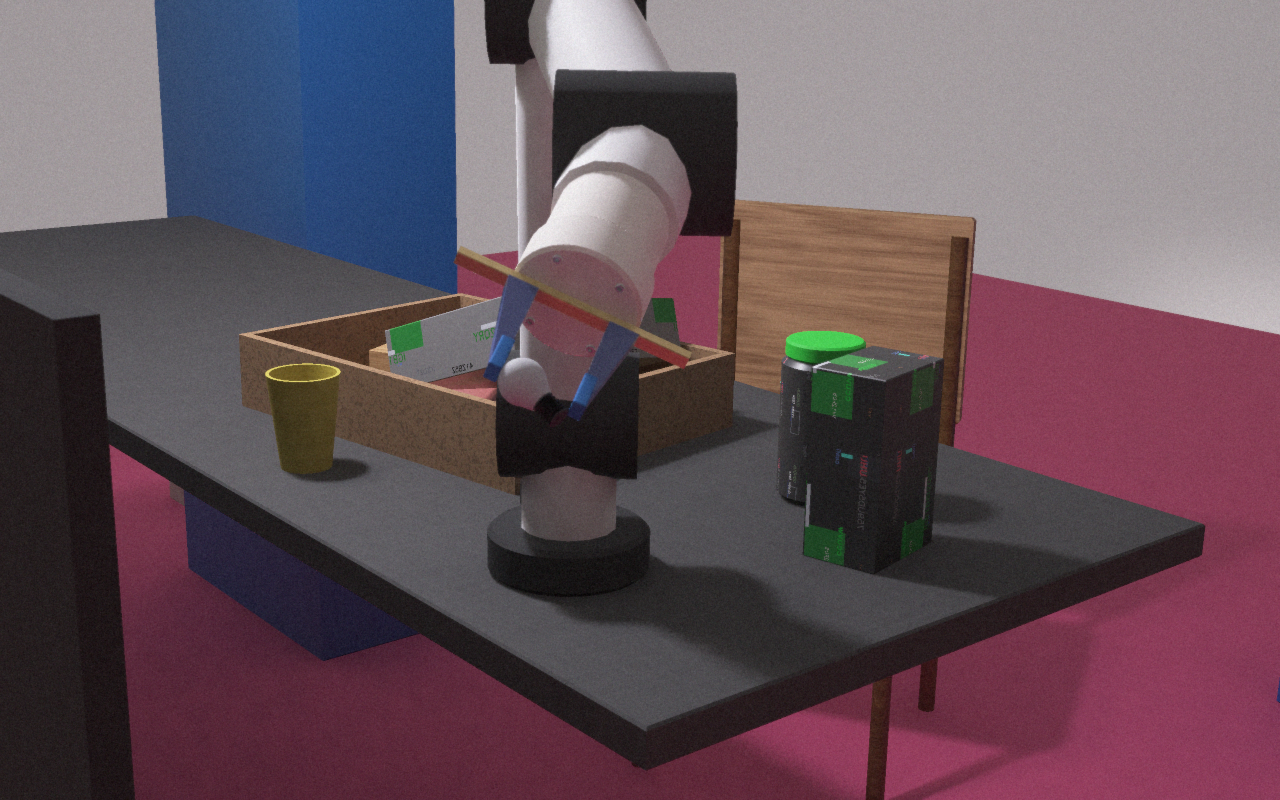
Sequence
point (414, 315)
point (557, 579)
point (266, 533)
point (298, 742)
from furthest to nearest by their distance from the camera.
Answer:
point (298, 742) > point (414, 315) > point (266, 533) > point (557, 579)

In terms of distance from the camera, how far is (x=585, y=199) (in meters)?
0.827

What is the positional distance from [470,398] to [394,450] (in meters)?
0.124

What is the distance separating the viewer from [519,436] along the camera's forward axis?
44.91 inches

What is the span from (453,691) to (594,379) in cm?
210.5

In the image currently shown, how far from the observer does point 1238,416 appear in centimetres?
459.6

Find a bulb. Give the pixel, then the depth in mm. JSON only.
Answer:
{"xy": [530, 390], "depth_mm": 746}

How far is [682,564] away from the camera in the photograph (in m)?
1.228

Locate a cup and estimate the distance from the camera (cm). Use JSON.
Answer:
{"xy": [304, 415], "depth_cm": 140.4}

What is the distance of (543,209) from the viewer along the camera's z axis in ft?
3.534

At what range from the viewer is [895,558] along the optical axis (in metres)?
1.238

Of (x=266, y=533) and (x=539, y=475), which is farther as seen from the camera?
(x=266, y=533)

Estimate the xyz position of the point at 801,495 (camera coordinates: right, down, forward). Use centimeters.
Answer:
(13.7, 8.1, 135.7)

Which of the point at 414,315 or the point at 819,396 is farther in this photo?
the point at 414,315

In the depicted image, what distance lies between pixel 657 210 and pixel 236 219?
2.173 metres

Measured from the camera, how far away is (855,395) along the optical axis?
119.2 centimetres

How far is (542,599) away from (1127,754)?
1.745 metres

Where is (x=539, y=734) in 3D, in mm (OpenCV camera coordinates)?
(-166, 551, 2637)

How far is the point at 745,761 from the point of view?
8.402ft
